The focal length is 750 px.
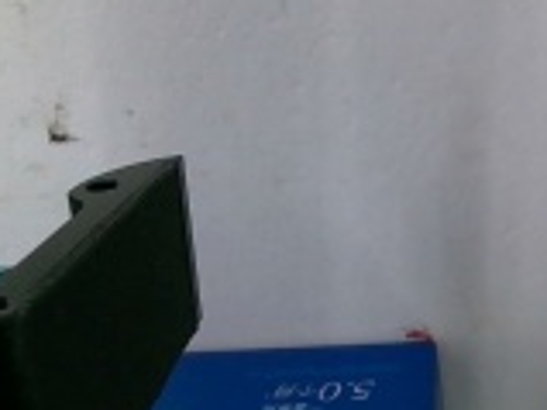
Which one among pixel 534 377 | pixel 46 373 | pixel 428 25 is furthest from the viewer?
pixel 534 377

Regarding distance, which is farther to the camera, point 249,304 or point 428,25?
point 249,304

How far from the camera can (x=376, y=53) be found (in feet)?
0.751

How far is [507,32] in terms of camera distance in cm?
21.8

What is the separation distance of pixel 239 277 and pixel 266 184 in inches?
1.41

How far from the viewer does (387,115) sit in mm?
235

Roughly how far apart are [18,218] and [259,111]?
0.092 meters

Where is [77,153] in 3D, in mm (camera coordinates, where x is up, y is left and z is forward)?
(17, 61, 262)

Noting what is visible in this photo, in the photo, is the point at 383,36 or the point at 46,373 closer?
the point at 46,373

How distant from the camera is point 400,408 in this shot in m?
0.227

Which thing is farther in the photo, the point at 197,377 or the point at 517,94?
the point at 197,377

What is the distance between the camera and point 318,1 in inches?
8.96

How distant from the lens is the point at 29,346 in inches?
2.72

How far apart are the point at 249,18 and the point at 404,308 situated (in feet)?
0.358

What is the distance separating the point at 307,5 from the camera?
0.229m

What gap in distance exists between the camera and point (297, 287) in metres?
0.263

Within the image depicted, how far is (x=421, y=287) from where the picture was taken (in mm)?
254

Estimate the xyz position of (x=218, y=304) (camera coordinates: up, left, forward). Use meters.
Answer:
(-0.035, 0.017, 0.272)

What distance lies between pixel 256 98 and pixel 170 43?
3.1 cm

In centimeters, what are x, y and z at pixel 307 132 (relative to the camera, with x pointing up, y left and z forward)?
(2.3, -1.2, 24.3)

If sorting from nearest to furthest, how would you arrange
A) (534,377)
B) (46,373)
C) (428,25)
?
(46,373), (428,25), (534,377)

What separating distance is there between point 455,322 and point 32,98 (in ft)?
0.515
